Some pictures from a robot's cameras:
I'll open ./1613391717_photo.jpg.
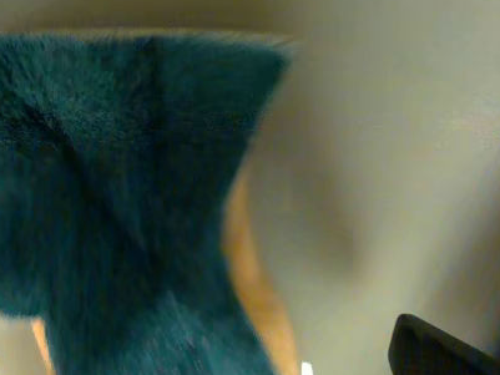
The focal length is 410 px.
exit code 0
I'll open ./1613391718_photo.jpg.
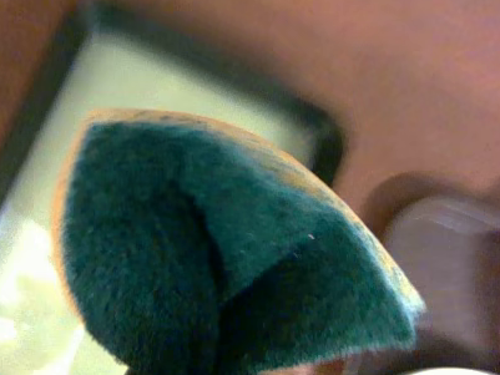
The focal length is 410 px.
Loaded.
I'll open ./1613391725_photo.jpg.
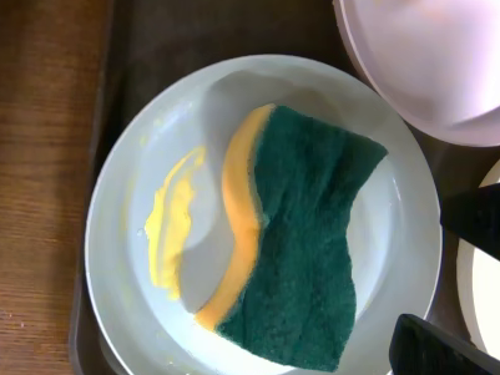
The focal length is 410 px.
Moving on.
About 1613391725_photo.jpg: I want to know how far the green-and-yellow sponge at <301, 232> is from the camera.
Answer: Around 188 millimeters
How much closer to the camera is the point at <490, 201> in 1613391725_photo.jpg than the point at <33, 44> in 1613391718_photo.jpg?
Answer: 57 millimeters
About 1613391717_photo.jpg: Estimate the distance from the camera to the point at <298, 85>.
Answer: Around 103 millimeters
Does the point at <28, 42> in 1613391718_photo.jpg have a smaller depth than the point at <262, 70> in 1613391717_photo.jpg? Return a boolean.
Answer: False
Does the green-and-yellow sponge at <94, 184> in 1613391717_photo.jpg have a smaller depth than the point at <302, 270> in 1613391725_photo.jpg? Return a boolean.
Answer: True
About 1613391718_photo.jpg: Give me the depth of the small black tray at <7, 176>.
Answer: Around 229 millimeters
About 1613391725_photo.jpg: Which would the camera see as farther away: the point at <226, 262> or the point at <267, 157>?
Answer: The point at <226, 262>
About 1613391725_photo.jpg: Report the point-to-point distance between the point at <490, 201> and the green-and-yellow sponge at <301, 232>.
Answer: Around 87 millimeters
